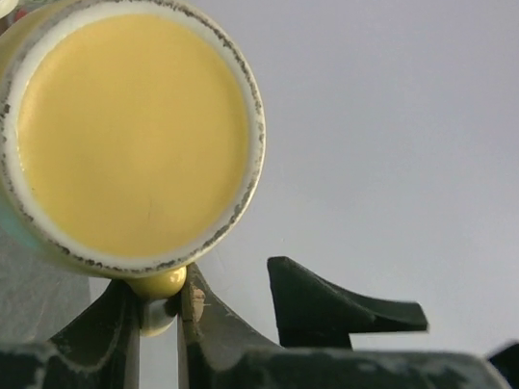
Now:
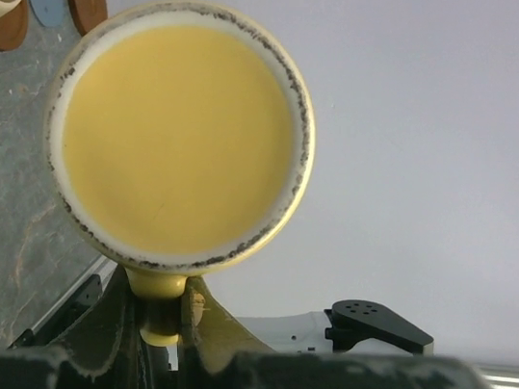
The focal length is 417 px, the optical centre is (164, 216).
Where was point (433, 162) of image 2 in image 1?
[373, 287]
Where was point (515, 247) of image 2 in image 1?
hidden
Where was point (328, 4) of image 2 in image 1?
[271, 159]
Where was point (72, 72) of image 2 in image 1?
moved
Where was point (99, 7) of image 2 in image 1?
hidden
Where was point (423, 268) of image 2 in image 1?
hidden
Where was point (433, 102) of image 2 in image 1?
[364, 236]
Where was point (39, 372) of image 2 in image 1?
on the gripper
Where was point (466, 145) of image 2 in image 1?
[397, 272]
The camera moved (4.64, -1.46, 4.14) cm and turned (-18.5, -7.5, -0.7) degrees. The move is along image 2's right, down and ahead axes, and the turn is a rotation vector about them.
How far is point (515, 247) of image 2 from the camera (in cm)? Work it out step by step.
In image 1: hidden, so can't triangulate
Depth ~ 66.1 cm
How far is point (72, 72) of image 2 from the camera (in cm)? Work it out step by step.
In image 1: it moved, so can't triangulate
Depth ~ 8.7 cm
